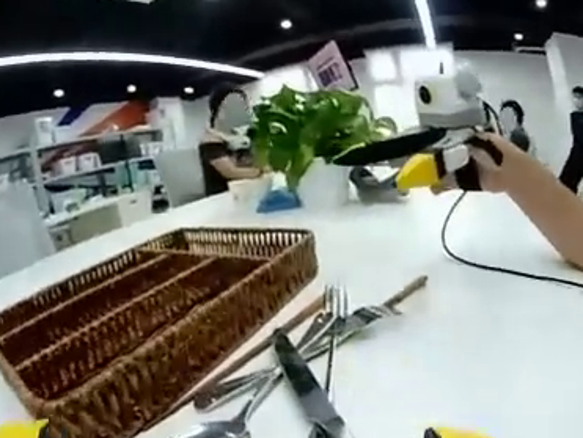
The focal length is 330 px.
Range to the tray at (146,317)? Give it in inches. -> 10.8
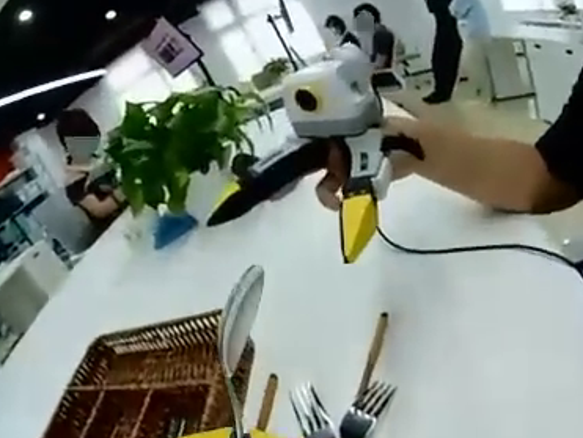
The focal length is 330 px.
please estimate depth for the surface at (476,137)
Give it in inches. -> 13.7
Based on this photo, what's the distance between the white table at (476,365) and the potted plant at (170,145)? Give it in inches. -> 23.4
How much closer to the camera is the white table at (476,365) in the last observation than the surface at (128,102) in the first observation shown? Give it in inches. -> 184.8
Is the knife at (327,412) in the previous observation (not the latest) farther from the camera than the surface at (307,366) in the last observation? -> no
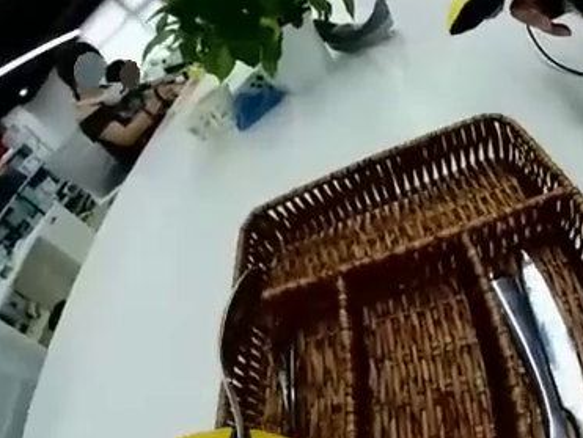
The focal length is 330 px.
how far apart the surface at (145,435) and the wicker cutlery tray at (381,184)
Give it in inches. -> 12.7
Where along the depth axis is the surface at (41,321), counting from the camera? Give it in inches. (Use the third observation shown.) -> 97.6
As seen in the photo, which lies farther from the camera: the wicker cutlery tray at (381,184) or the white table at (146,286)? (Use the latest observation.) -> white table
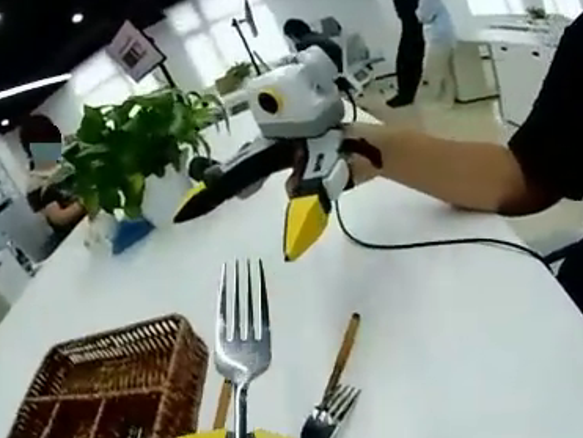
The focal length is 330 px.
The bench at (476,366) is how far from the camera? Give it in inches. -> 8.6
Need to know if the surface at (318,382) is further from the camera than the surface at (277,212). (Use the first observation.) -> no
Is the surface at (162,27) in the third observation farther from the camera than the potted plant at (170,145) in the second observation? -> no
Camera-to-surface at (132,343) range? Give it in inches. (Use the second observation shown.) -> 15.5
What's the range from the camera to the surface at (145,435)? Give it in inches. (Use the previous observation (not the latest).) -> 9.9
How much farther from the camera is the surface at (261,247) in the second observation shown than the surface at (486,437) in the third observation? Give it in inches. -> 16.6
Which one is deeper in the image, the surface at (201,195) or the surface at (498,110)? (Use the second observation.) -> surface at (498,110)
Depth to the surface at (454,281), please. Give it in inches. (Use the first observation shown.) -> 13.2
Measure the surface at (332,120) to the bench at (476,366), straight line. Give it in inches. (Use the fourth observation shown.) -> 9.6
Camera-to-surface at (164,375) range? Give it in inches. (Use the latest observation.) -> 12.3
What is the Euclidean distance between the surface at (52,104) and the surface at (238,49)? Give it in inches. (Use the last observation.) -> 122.9
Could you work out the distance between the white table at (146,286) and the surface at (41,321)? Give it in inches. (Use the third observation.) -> 124.4
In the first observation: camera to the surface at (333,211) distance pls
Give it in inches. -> 30.5
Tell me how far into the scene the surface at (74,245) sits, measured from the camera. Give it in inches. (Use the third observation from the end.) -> 56.6
